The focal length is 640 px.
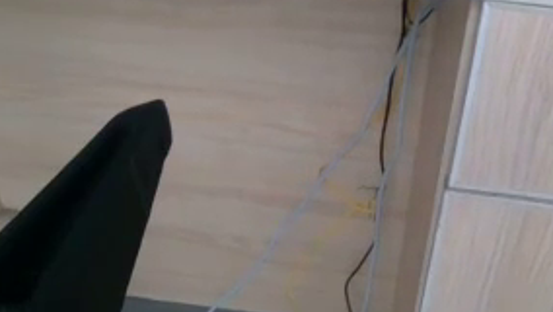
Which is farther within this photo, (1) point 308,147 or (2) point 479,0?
(1) point 308,147

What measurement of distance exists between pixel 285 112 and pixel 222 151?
143 mm

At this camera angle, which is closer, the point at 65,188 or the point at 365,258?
the point at 65,188

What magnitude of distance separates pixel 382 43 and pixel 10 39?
578 mm

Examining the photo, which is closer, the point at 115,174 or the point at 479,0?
the point at 115,174

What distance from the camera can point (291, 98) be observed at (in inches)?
38.11

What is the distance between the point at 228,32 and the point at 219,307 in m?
0.609

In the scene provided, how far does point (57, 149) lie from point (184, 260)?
31.1 centimetres

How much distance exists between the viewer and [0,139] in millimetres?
1173

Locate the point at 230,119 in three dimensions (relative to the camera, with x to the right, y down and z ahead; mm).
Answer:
(-72, -56, 1023)

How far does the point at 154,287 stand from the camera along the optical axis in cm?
133.7

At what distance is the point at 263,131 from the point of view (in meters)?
1.018

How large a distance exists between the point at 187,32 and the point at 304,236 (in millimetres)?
410

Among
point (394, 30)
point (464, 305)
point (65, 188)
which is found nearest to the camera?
point (65, 188)

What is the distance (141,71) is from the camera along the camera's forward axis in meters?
1.009

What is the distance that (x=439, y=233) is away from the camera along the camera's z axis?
0.403m

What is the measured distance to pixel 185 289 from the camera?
4.302 feet

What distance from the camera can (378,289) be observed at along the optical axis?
1153 millimetres

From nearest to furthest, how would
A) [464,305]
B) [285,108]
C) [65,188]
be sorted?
[65,188] < [464,305] < [285,108]

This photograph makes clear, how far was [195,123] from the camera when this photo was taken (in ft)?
3.438

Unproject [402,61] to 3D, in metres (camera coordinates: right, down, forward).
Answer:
(0.171, -0.128, 0.847)

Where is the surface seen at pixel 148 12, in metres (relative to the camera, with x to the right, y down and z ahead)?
(-0.183, -0.206, 0.941)

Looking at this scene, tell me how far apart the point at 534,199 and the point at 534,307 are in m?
0.106
